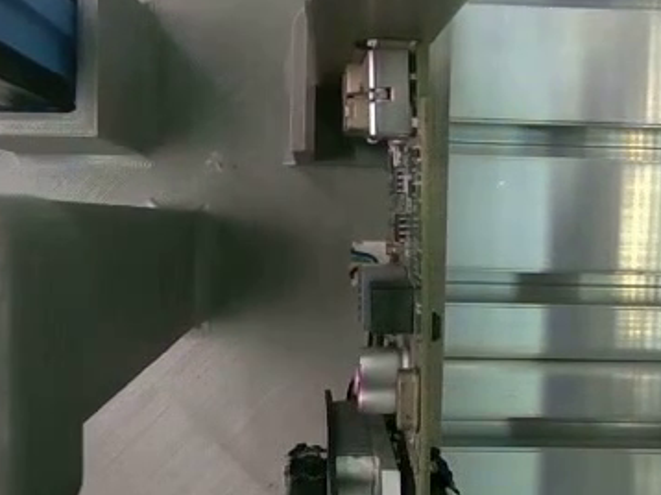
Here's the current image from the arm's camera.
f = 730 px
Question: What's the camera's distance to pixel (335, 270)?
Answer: 190 mm.

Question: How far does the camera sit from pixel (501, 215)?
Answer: 195 mm.

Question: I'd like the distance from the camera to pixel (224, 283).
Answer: 190 mm.

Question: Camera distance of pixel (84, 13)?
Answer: 148 mm.

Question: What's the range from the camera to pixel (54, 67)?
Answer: 142 mm.

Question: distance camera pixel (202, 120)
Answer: 188 mm.

